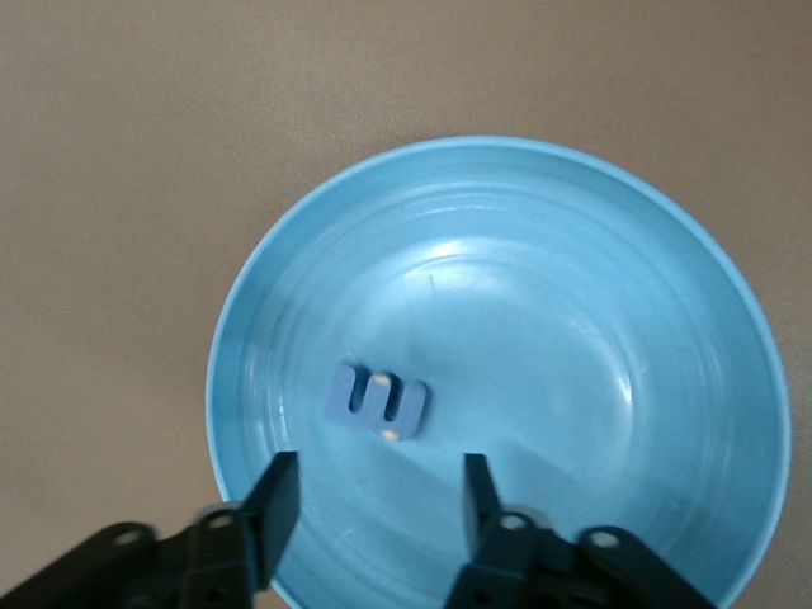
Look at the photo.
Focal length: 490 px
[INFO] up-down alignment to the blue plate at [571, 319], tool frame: Up 58 mm
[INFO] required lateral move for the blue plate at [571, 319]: Right
